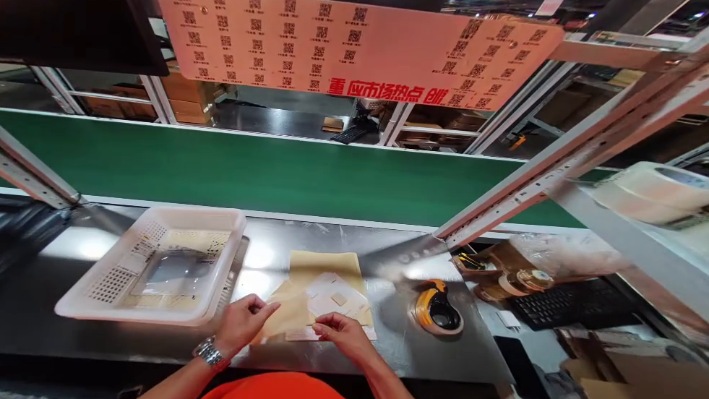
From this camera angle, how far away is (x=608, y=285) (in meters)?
1.24

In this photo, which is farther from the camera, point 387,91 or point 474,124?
point 474,124

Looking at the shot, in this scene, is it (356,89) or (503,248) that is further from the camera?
(503,248)

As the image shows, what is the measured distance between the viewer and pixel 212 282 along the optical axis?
20.10 inches

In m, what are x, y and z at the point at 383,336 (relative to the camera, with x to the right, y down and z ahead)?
(0.072, 0.508, 0.662)

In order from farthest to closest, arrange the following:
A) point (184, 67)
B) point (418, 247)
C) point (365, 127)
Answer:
1. point (365, 127)
2. point (418, 247)
3. point (184, 67)

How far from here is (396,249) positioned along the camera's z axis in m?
0.96

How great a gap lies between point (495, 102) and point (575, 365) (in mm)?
1038

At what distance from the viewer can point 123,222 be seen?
79.7cm

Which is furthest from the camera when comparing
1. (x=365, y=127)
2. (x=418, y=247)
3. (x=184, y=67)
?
(x=365, y=127)

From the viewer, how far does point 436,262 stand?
0.94m

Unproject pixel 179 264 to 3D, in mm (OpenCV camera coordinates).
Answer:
(-538, 268, 596)

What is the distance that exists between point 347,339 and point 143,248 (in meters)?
0.67

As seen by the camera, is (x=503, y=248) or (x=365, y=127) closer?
(x=503, y=248)

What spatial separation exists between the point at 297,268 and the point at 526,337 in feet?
2.67

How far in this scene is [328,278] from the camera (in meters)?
0.71

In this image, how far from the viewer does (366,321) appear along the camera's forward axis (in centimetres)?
67.7

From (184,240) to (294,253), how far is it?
0.38 metres

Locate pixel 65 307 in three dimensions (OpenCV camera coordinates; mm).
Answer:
(-639, 324, 371)

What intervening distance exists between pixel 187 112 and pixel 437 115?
6.030 feet

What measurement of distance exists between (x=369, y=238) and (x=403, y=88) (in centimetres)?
69.0

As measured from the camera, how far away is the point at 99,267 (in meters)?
0.45

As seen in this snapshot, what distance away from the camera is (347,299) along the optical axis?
67.9 centimetres
